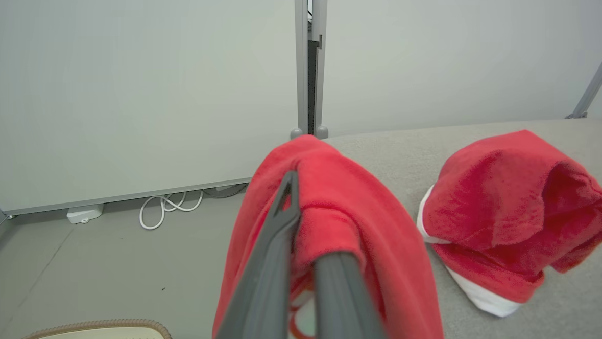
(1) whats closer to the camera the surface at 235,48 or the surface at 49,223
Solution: the surface at 235,48
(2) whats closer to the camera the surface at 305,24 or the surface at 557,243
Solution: the surface at 557,243
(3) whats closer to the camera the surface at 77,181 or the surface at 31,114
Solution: the surface at 31,114
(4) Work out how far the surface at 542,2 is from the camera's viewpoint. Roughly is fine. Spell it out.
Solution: six hundred fifty-nine millimetres
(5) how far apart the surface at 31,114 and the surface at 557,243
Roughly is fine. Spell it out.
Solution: nine hundred eighty millimetres
